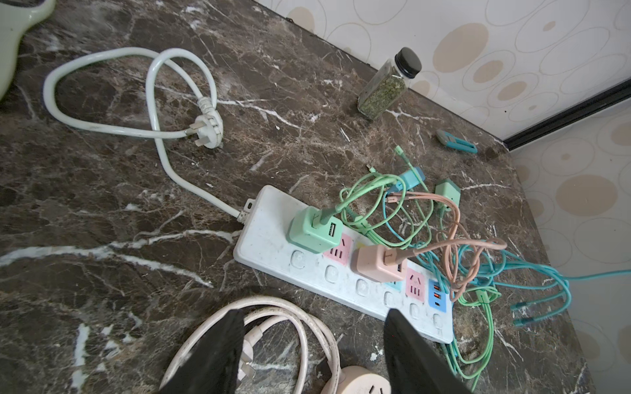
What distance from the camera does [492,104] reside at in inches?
24.15

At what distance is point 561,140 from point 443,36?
51.0 centimetres

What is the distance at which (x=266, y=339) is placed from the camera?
218mm

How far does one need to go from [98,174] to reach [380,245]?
0.271m

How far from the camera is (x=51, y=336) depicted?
15.7cm

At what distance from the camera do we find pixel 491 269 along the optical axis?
1.354ft

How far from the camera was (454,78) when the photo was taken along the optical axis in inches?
21.60

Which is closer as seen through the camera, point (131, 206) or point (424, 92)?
point (131, 206)

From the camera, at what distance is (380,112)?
0.397 metres

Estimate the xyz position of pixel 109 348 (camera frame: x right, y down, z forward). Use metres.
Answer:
(-0.156, 0.109, 0.168)

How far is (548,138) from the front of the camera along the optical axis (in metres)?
0.665

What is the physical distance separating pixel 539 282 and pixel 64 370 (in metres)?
0.786

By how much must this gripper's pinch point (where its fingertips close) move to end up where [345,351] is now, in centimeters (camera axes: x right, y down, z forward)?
(3.8, 11.3, 15.7)

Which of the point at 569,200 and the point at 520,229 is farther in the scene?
the point at 569,200

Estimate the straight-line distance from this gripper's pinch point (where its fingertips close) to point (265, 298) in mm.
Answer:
136

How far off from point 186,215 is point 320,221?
0.456ft

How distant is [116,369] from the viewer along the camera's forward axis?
16.7cm

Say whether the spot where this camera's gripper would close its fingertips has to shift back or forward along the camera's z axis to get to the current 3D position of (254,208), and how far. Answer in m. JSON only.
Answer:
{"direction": "forward", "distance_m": 0.131}

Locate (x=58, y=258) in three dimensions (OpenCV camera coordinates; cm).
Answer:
(-19.7, 4.5, 17.1)

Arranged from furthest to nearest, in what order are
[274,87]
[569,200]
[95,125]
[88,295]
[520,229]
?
[569,200], [520,229], [274,87], [95,125], [88,295]

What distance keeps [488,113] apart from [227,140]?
74.3 cm

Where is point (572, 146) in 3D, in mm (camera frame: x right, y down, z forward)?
(731, -133, 619)

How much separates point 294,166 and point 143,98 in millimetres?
181

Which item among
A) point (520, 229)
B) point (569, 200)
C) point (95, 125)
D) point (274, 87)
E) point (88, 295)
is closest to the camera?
point (88, 295)

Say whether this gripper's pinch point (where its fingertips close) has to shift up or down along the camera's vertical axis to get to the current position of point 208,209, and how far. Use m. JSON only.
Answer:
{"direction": "up", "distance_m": 0.038}

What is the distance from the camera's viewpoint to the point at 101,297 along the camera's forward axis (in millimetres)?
175

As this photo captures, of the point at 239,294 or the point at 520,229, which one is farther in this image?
the point at 520,229
